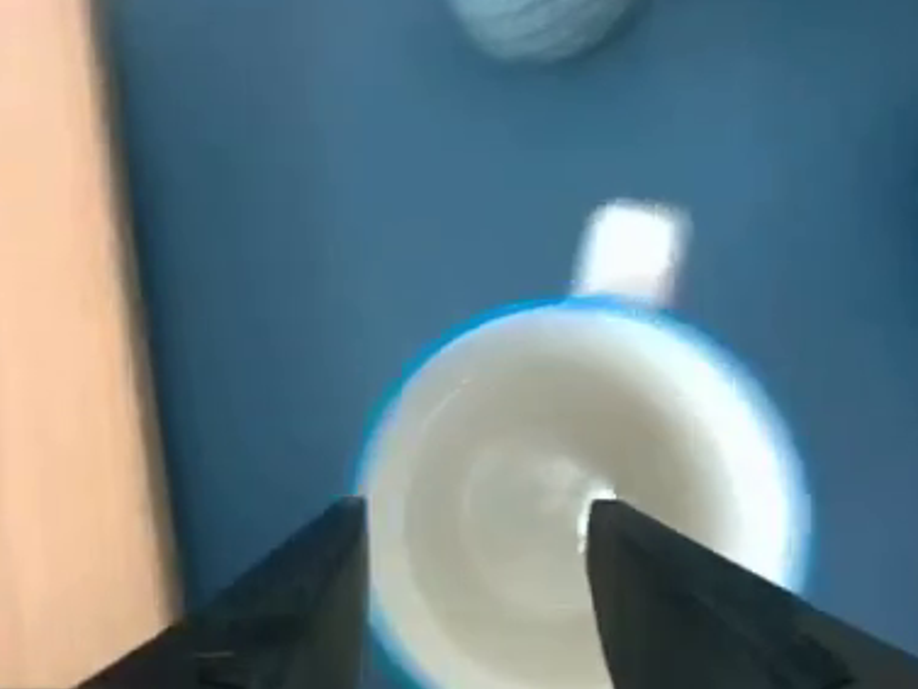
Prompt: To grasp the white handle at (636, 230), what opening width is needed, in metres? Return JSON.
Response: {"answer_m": 0.032}

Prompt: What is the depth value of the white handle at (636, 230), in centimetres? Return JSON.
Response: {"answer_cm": 25.4}

